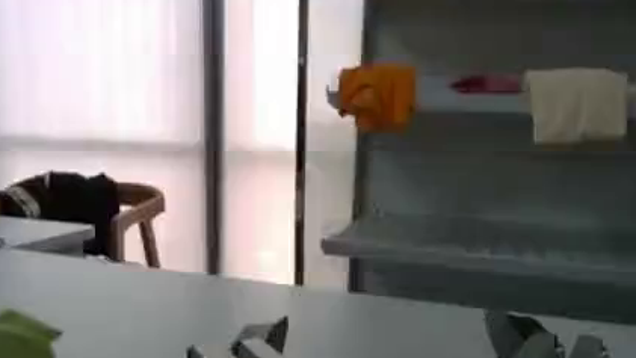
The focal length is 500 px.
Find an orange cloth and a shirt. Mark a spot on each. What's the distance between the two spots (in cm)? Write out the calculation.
Orange cloth: pixel (376, 92), depth: about 115.6 cm
Shirt: pixel (15, 355), depth: about 32.8 cm
Difference in the image plane: about 45.1 cm
Depth difference = 115.6 - 32.8 = 82.8 cm
Straight-line distance = sqrt(difference in the image plane^2 + depth difference^2) = sqrt(45.1^2 + 82.8^2) = 94.3 cm
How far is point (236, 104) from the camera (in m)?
1.942
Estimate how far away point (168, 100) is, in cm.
203.2
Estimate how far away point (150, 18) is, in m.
1.989
